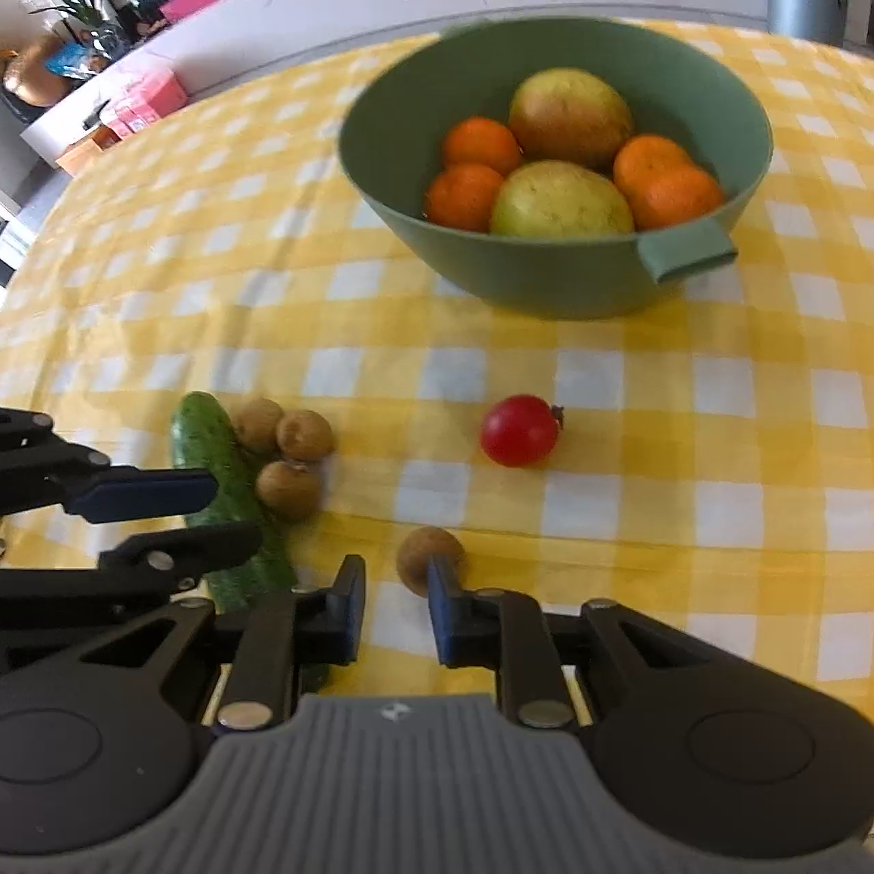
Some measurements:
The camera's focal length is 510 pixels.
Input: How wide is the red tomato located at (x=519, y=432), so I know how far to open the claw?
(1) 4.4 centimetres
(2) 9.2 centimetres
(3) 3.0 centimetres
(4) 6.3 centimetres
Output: 3
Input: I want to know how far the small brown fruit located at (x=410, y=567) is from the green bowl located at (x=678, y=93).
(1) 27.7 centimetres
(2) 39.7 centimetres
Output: 1
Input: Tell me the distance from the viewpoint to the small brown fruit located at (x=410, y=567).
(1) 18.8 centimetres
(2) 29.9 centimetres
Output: 1
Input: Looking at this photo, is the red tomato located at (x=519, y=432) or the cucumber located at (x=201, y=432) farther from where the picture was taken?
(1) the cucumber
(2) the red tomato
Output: 1
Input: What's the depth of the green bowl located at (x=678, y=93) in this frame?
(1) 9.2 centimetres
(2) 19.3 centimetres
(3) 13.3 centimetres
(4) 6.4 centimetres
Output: 2
